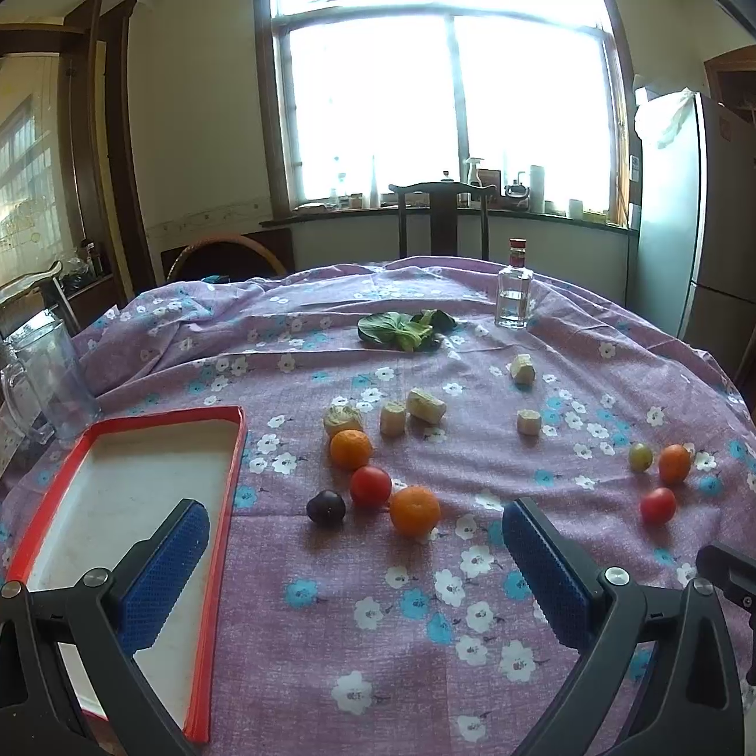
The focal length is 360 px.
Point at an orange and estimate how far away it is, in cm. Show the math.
Position in the image: (413, 507)
Edges: (389, 512), (440, 512)
Size in pixels = 440 − 389 = 51 px
True size ≈ 3.5 cm
Distance from the camera = focal length × true size ÷ size in pixels = 360 × 3.5 ÷ 51 = 24.7 cm
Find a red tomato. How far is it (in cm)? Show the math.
Position in the image: (371, 487)
Edges: (349, 486), (391, 486)
Size in pixels = 391 − 349 = 42 px
True size ≈ 3.1 cm
Distance from the camera = focal length × true size ÷ size in pixels = 360 × 3.1 ÷ 42 = 26.6 cm
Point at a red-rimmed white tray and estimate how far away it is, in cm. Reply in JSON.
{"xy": [125, 473], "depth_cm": 30.9}
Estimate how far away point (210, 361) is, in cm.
46.2
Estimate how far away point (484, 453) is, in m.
0.305
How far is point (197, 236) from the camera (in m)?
1.662
